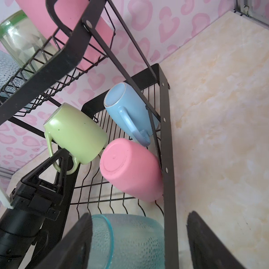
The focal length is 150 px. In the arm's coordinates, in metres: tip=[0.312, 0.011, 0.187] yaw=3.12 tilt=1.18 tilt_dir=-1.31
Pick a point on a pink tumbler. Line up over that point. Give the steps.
Pink tumbler: pixel (131, 169)
Going straight down, the gripper lands at: (209, 238)
Gap right in the image ≈ -0.051 m
Gap up in the image ≈ 0.067 m
Image right, in the arm's axes = (cos(yaw), sin(yaw)) = (cos(3.12), sin(3.12)) = (-1.000, 0.022)
Image up, in the arm's axes = (-sin(yaw), cos(yaw)) = (-0.022, -1.000)
Move = gap right × image right + gap up × image up = -0.051 × (-1.000, 0.022) + 0.067 × (-0.022, -1.000) = (0.050, -0.068) m
Goal = tip + move = (0.312, 0.011) + (0.050, -0.068) = (0.362, -0.057) m
Length of the move = √(0.050² + (-0.068)²) = 0.084 m
Lined up before moving (within 0.02 m)? 0.084 ≥ 0.02, so no
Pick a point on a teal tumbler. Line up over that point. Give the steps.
Teal tumbler: pixel (128, 239)
Going straight down, the gripper lands at: (209, 238)
Gap right in the image ≈ -0.056 m
Gap up in the image ≈ -0.005 m
Image right, in the arm's axes = (cos(yaw), sin(yaw)) = (cos(3.12), sin(3.12)) = (-1.000, 0.022)
Image up, in the arm's axes = (-sin(yaw), cos(yaw)) = (-0.022, -1.000)
Move = gap right × image right + gap up × image up = -0.056 × (-1.000, 0.022) + (-0.005) × (-0.022, -1.000) = (0.056, 0.004) m
Goal = tip + move = (0.312, 0.011) + (0.056, 0.004) = (0.368, 0.015) m
Length of the move = √(0.056² + 0.004²) = 0.056 m
Lined up before moving (within 0.02 m)? 0.056 ≥ 0.02, so no
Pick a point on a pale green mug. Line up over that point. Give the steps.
Pale green mug: pixel (77, 137)
Going straight down, the gripper lands at: (209, 238)
Gap right in the image ≈ -0.164 m
Gap up in the image ≈ 0.146 m
Image right, in the arm's axes = (cos(yaw), sin(yaw)) = (cos(3.12), sin(3.12)) = (-1.000, 0.022)
Image up, in the arm's axes = (-sin(yaw), cos(yaw)) = (-0.022, -1.000)
Move = gap right × image right + gap up × image up = -0.164 × (-1.000, 0.022) + 0.146 × (-0.022, -1.000) = (0.161, -0.150) m
Goal = tip + move = (0.312, 0.011) + (0.161, -0.150) = (0.473, -0.139) m
Length of the move = √(0.161² + (-0.150)²) = 0.220 m
Lined up before moving (within 0.02 m)? 0.220 ≥ 0.02, so no
